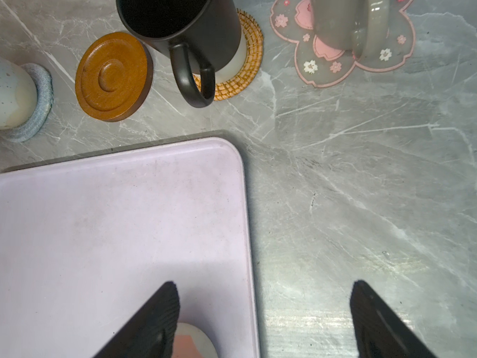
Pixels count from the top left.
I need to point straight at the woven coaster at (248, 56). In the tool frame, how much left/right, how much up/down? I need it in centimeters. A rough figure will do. left: 1 centimeter, then up: 6 centimeters
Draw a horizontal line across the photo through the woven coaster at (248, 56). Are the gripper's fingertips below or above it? below
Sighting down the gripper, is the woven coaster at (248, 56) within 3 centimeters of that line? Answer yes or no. no
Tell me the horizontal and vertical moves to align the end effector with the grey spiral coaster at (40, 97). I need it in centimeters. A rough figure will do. left: 31 centimeters, then up: 0 centimeters
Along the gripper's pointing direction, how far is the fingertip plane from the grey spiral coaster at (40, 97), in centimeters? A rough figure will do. 28 centimeters
